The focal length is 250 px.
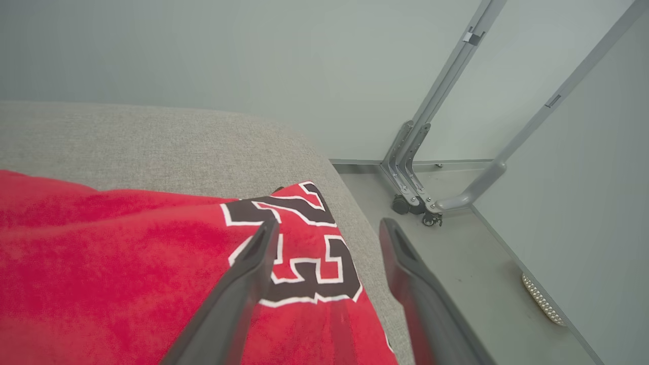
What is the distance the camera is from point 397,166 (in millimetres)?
895

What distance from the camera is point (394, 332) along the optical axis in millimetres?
169

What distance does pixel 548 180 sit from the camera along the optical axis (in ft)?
1.822

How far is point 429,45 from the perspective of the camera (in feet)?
2.022

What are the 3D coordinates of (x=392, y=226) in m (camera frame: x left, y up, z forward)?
(-0.027, -0.009, 0.097)

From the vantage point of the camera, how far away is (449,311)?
65mm

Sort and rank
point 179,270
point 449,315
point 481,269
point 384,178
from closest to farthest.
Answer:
point 449,315 → point 179,270 → point 481,269 → point 384,178

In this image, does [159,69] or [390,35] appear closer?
[159,69]

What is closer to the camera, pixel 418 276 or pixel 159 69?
pixel 418 276

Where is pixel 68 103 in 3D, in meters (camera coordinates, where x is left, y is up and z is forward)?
(0.235, 0.091, 0.219)

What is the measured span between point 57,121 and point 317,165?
8.83 inches

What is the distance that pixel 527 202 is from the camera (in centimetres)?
59.6

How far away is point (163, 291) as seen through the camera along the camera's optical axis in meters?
0.128

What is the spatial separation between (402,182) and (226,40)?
66.9 cm

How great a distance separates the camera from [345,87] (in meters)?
0.634

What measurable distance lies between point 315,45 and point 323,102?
0.453ft

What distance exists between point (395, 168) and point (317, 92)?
1.331 feet

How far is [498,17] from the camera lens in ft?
1.943

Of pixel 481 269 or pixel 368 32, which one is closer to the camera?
pixel 368 32

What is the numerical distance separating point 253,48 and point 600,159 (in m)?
0.741

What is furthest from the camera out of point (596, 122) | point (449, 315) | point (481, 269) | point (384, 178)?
point (384, 178)

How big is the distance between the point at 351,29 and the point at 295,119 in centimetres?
24.0

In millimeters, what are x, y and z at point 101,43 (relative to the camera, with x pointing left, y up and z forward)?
(379, 271, 406)
